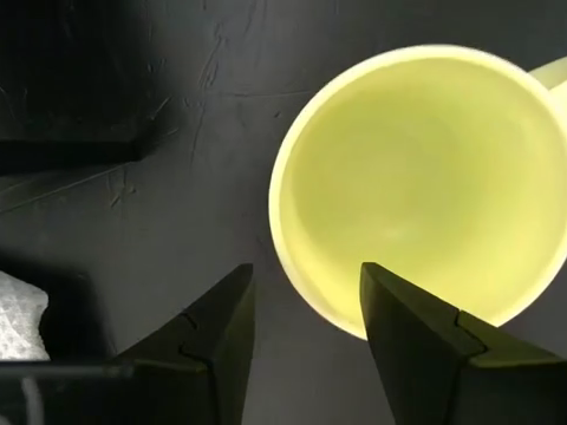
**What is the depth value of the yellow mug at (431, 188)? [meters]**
Depth: 0.169 m.

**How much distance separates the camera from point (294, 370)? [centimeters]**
Somewhere near 21.5 cm.

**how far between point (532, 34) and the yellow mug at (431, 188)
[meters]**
Approximately 0.088 m.

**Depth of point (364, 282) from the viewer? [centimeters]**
Point (364, 282) sits about 10.2 cm away.

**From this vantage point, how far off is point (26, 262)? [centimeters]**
Approximately 21.2 cm.

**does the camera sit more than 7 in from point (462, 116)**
No

